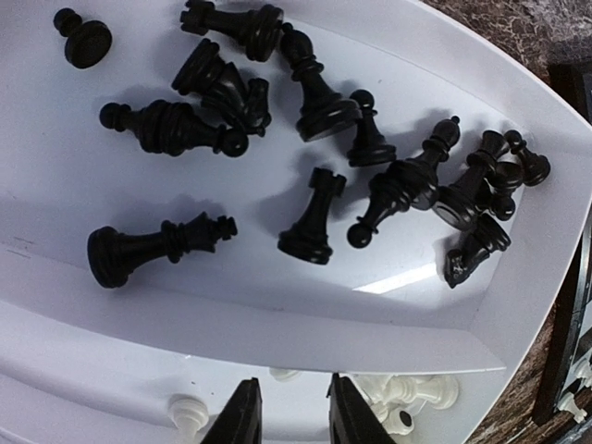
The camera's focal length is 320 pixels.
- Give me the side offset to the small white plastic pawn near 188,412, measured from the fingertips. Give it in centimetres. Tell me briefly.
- My estimate is 5 cm left.
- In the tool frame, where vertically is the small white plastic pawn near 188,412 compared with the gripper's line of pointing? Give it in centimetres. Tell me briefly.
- Moving 4 cm down aligns it.
